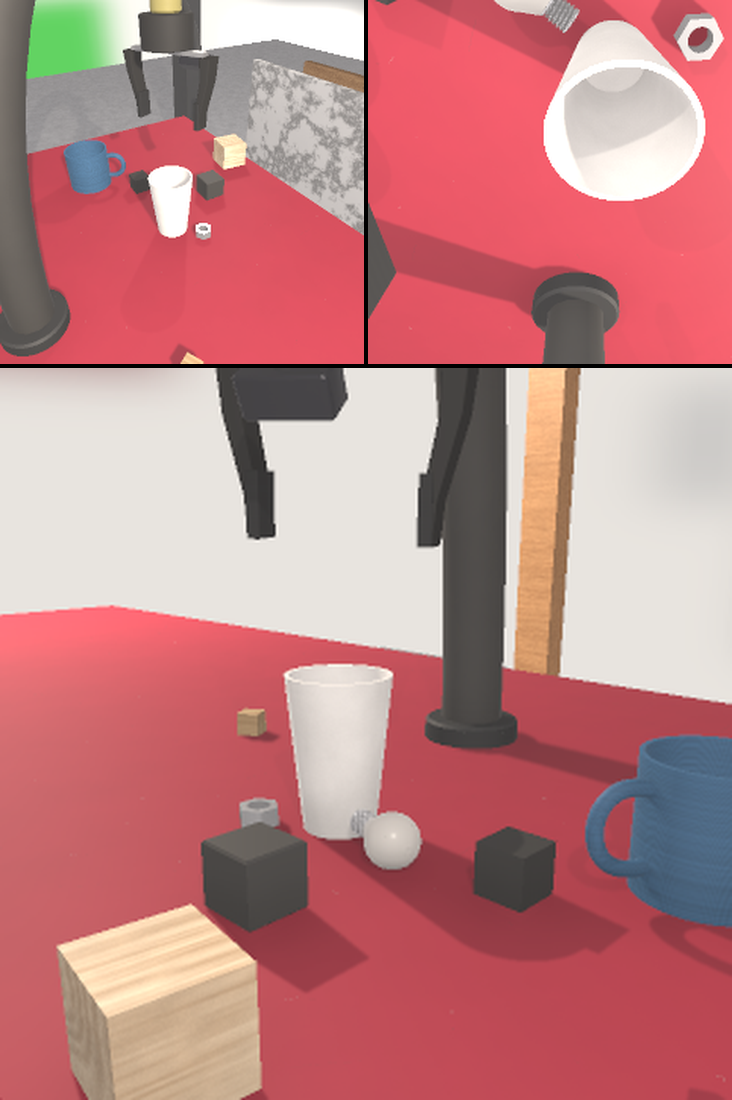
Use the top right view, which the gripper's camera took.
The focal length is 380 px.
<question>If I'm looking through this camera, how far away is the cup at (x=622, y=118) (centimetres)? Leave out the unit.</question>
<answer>24</answer>
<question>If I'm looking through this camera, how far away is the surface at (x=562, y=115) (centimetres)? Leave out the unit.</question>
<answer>20</answer>
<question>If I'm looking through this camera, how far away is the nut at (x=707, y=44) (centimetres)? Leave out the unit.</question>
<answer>23</answer>
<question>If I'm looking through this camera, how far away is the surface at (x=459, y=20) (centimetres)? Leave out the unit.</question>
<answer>25</answer>
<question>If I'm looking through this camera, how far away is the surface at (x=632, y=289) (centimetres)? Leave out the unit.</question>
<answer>40</answer>
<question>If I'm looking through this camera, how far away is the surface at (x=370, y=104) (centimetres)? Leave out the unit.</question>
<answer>29</answer>
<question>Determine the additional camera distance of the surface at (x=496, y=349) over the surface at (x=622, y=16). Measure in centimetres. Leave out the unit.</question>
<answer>24</answer>
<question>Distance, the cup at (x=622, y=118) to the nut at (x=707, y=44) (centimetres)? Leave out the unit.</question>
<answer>7</answer>
